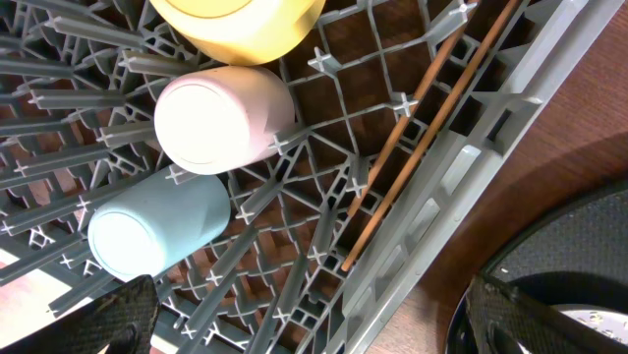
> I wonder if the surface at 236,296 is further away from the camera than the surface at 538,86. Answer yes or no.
yes
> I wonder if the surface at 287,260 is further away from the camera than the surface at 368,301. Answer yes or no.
yes
